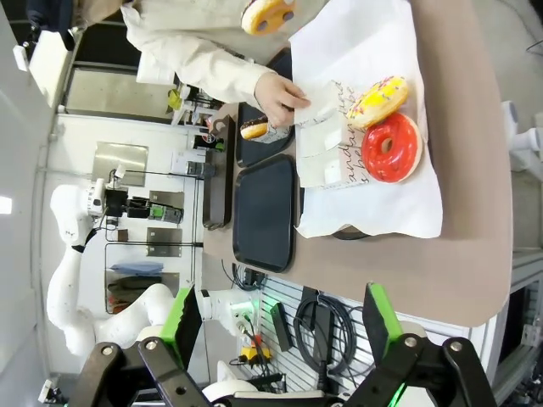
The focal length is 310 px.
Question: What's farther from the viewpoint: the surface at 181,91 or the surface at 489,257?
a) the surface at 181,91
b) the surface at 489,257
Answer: a

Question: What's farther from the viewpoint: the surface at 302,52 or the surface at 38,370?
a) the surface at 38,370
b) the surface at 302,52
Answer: a

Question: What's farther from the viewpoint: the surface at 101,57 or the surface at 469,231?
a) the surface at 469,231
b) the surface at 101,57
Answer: b

